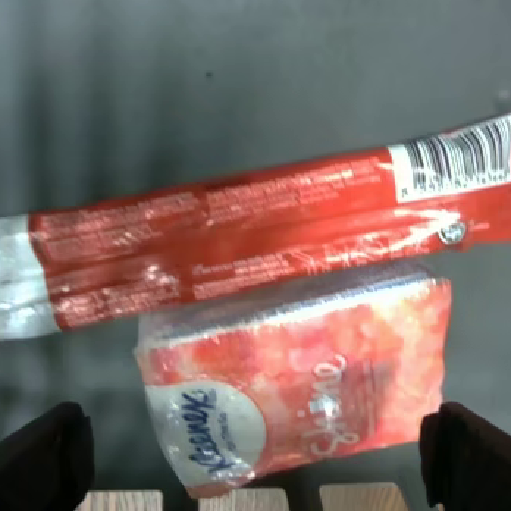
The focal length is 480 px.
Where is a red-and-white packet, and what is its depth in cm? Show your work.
Pixel: (38, 273)
Edge pixels: (206, 182), (228, 293)
Span in the image = √((228 − 206)² + (293 − 182)²) = 113 px
Physical span ≈ 2.6 cm
Distance = focal length × physical span ÷ span in the image = 480 × 2.6 ÷ 113 = 11.0 cm
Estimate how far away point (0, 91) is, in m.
0.100
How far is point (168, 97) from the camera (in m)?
0.106
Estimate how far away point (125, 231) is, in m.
0.107
